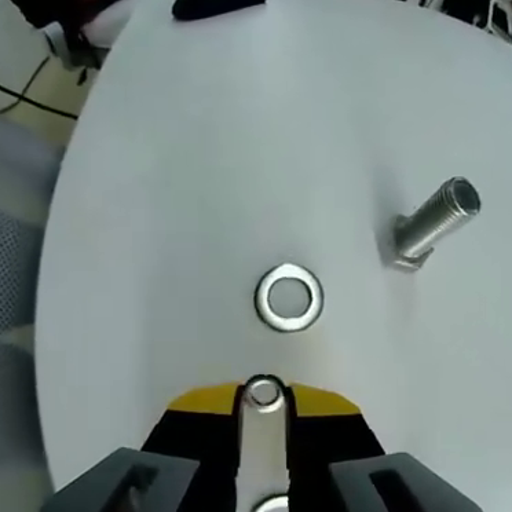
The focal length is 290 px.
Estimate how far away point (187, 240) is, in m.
0.157
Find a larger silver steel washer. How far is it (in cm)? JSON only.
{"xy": [295, 273], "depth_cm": 14.8}
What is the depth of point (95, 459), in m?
0.121
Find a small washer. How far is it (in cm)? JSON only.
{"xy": [277, 501], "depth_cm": 11.4}
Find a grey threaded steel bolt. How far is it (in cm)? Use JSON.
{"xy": [454, 204], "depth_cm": 9.0}
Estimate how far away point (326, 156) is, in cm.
17.0
